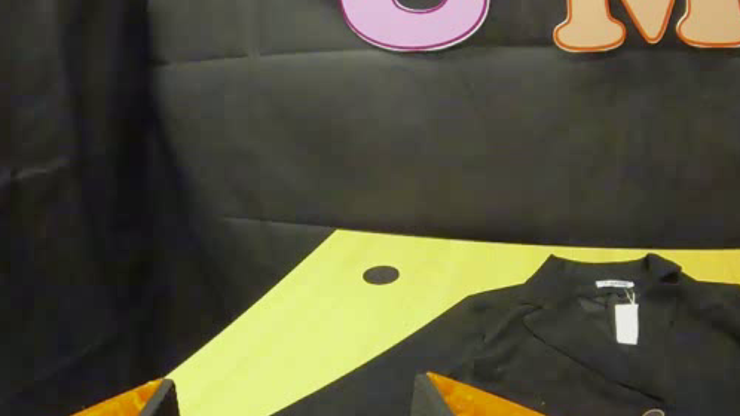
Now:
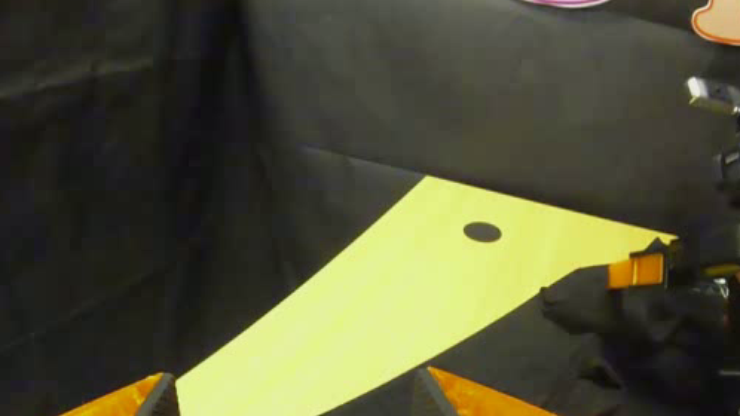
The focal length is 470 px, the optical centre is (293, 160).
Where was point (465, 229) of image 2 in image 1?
[365, 274]
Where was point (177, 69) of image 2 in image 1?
[94, 161]
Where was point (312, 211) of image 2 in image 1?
[245, 273]
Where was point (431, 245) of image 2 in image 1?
[333, 293]
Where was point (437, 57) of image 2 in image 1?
[326, 117]
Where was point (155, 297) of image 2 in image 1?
[110, 367]
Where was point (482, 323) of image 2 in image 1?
[368, 358]
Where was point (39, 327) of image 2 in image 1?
[7, 399]
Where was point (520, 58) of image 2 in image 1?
[401, 106]
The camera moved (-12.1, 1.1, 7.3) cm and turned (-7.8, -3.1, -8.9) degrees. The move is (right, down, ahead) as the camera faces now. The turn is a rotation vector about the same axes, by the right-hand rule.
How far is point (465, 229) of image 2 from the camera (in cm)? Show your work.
Match in image 1: (365, 274)
Lens distortion: too large to triangulate
Depth by eye: about 56.3 cm
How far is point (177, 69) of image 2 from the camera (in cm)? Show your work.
Match in image 1: (94, 161)
Lens distortion: too large to triangulate
Depth by eye: about 76.2 cm
